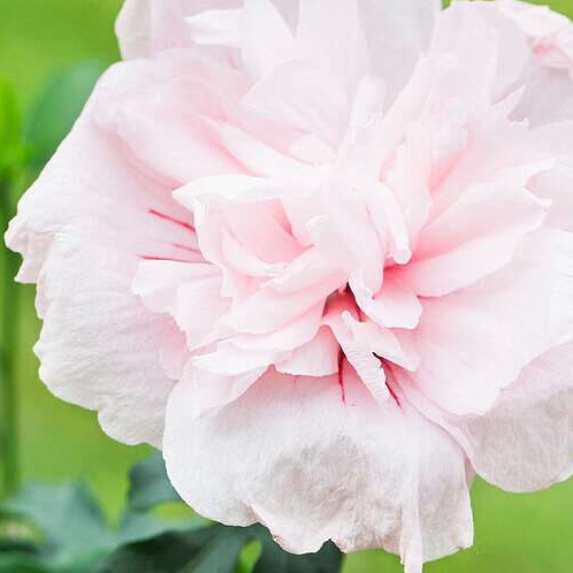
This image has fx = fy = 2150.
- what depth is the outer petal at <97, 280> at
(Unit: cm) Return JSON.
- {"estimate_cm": 28.5}
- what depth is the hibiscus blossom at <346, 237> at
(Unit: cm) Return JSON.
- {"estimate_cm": 28.1}
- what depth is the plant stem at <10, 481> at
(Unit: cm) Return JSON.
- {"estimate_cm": 44.1}
